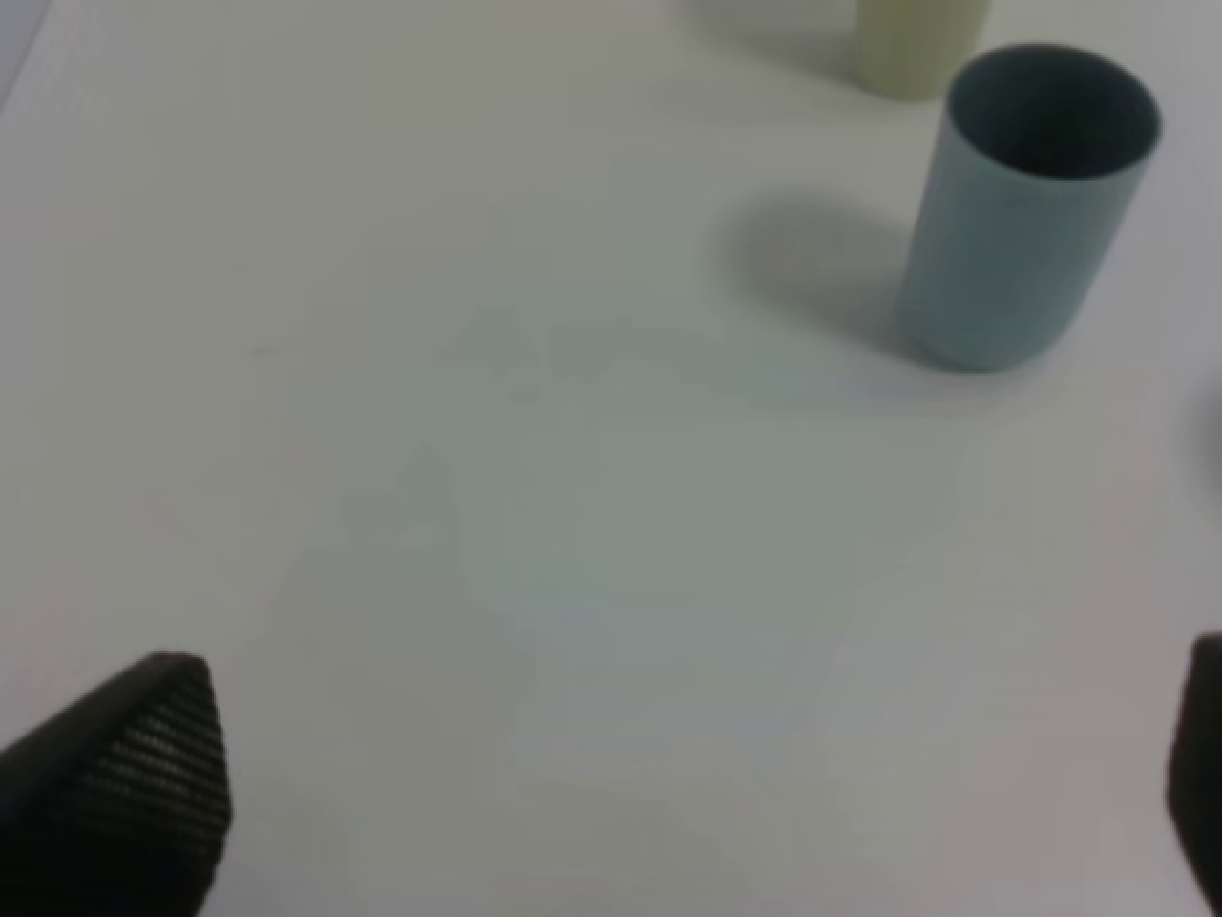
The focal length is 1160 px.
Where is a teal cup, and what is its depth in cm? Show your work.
Location: (1051, 128)
Opposite edges: (945, 359), (1082, 53)
Size in the image = sqrt((1082 - 945)^2 + (359 - 53)^2) = 335 px
True size: about 11.7 cm
Depth = focal length * true size / size in the image = 1160 * 11.7 / 335 = 40.5 cm
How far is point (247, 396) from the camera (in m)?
0.45
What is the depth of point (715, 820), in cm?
34.4
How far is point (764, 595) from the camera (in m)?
0.39
